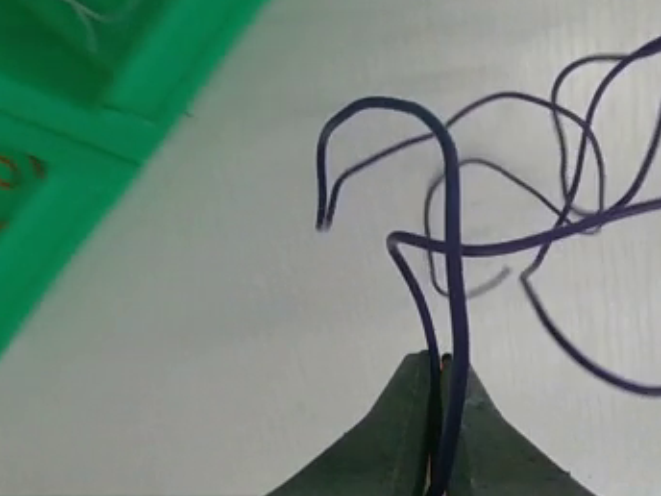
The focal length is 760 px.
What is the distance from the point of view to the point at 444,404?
0.110 metres

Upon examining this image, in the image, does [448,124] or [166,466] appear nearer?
[448,124]

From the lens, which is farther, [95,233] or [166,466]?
[166,466]

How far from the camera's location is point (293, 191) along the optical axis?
1.044ft

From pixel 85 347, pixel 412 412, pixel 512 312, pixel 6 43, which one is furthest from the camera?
pixel 85 347

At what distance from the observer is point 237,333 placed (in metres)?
0.336

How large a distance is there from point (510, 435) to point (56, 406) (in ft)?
0.984

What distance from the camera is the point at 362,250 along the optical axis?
32.0 cm

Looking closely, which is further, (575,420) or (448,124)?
(575,420)

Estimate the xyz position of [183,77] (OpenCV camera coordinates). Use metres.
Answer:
(-0.051, -0.060, 0.279)

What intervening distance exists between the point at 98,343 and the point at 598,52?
9.60 inches

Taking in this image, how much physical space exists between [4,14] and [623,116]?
0.764 feet

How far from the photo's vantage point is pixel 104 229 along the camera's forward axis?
33.2 centimetres

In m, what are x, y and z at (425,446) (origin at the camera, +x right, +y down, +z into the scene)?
(0.012, 0.025, 0.094)

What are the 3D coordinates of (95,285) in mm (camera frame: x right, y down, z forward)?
(-99, 16, 339)

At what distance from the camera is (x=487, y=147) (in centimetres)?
30.4

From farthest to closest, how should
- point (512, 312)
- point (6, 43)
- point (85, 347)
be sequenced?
1. point (85, 347)
2. point (512, 312)
3. point (6, 43)

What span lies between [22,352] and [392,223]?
0.568 ft

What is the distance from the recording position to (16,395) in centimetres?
35.6

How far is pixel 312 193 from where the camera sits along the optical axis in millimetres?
317

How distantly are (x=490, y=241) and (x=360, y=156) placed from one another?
0.064 metres

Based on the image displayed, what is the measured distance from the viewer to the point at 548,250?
0.310 m

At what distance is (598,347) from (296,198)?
0.145 meters
